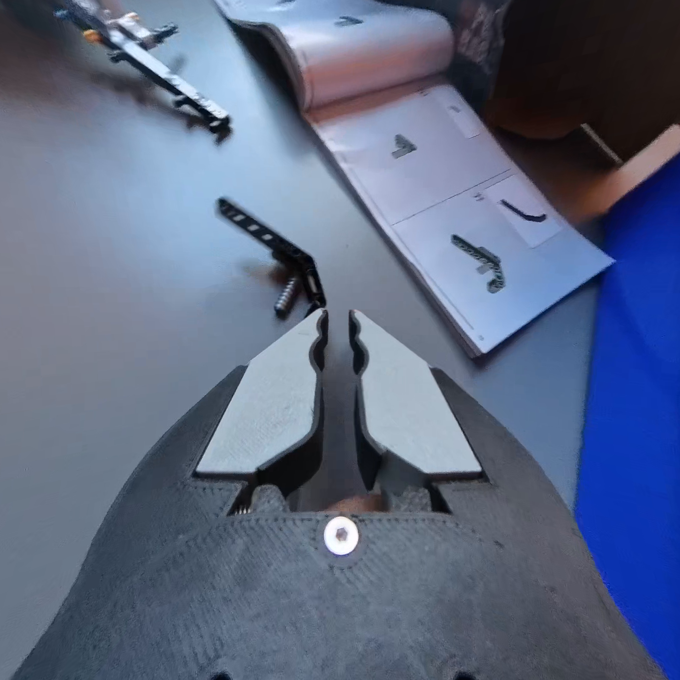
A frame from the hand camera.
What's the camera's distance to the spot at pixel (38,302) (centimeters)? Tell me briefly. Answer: It's 14.1cm away.
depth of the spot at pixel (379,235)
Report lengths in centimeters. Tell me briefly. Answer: 18.3cm from the camera.
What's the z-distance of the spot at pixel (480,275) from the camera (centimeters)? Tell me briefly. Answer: The spot at pixel (480,275) sits about 18.1cm away.
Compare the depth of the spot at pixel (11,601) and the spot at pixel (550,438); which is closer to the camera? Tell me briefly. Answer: The spot at pixel (11,601), it seems.
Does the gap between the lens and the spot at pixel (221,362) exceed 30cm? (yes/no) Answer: No
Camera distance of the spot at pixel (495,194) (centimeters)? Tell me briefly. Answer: The depth is 20.3cm.
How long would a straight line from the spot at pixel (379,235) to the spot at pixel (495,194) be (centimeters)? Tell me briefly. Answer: It's about 9.5cm.
